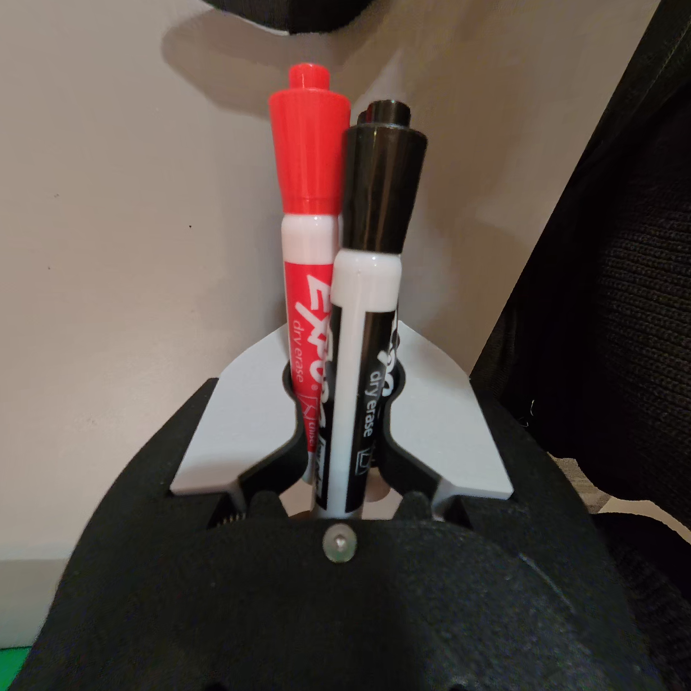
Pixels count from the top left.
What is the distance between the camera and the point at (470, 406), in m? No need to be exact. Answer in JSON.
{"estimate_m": 0.08}
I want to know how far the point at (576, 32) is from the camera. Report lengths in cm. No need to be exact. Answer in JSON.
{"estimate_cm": 12}
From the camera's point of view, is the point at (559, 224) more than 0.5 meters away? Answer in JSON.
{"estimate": false}
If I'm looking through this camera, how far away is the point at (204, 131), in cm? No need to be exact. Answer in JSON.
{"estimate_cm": 11}
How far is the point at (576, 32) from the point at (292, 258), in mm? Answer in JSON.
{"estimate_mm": 160}
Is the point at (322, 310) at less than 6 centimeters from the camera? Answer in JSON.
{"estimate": false}
